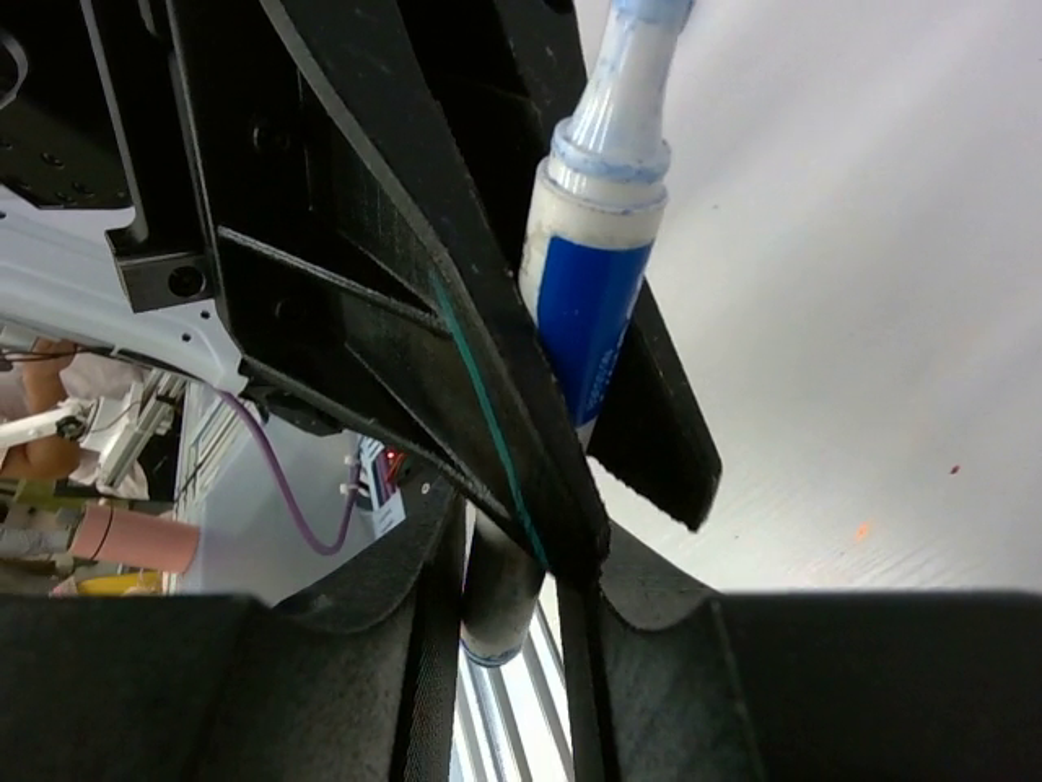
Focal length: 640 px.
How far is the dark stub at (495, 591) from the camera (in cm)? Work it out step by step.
True span ≈ 1.3 cm
Endpoints: (465, 586), (537, 599)
Span in pixels = √((537 − 465)² + (599 − 586)²) = 73 px
Distance = focal length × true span / span in pixels = 640 × 1.3 / 73 = 11.4 cm
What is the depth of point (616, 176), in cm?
6.4
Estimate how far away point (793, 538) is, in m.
0.274
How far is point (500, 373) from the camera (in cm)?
7.5
